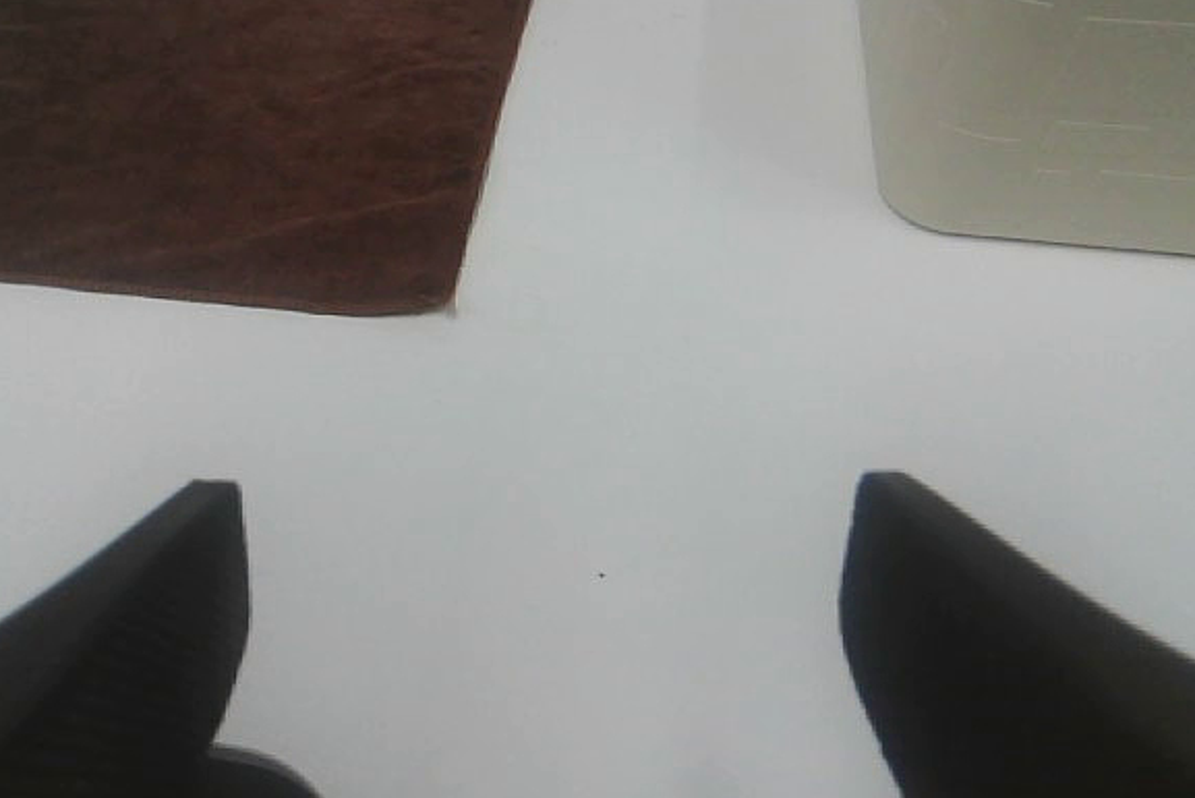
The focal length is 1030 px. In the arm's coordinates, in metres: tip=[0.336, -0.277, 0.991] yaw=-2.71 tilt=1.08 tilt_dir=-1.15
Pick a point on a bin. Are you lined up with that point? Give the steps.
Bin: pixel (1038, 50)
Going straight down, the gripper lands: below the image
Offset right in the image ≈ 0.184 m
Offset up in the image ≈ 0.249 m
Image right, in the arm's axes = (cos(yaw), sin(yaw)) = (cos(-2.71), sin(-2.71)) = (-0.908, -0.418)
Image up, in the arm's axes = (-sin(yaw), cos(yaw)) = (0.418, -0.908)
Move = offset right × image right + offset up × image up = 0.184 × (-0.908, -0.418) + 0.249 × (0.418, -0.908) = (-0.063, -0.303) m
Target = tip + move = (0.336, -0.277) + (-0.063, -0.303) = (0.273, -0.580) m
Length of the move = √((-0.063)² + (-0.303)²) = 0.309 m
Lined up (within 0.02 m)? 0.309 ≥ 0.02, so no
